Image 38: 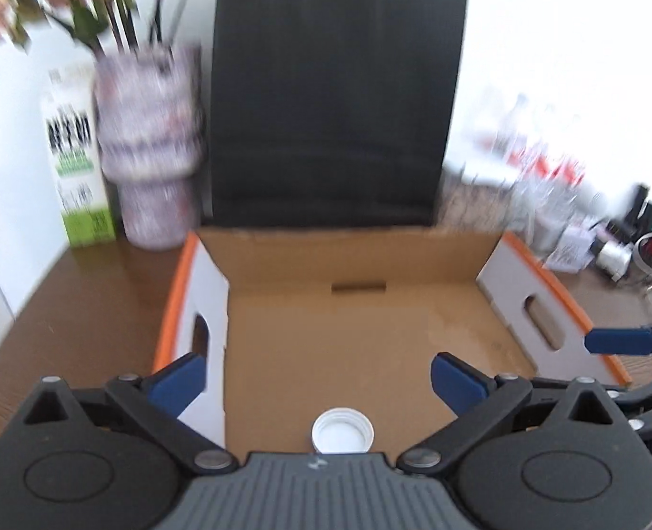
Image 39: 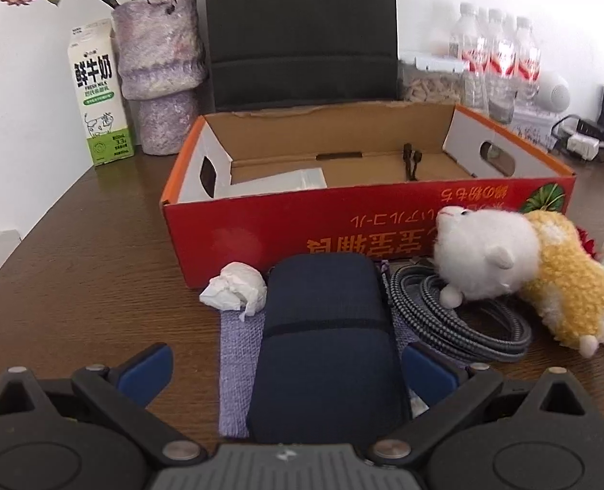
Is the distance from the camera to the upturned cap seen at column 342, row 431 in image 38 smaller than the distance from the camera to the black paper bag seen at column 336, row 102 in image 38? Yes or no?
yes
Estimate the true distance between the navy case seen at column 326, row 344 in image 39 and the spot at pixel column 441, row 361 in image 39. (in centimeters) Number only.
6.9
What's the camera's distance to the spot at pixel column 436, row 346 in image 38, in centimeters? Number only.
31.5
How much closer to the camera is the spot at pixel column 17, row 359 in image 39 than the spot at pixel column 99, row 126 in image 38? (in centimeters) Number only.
12.6
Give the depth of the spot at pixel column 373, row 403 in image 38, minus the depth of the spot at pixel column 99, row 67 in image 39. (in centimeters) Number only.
-16.5
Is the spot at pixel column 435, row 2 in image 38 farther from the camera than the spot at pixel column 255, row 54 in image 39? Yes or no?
no
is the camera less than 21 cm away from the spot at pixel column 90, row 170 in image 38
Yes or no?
no
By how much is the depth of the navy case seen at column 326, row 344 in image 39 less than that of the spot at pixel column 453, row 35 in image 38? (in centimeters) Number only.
12.2
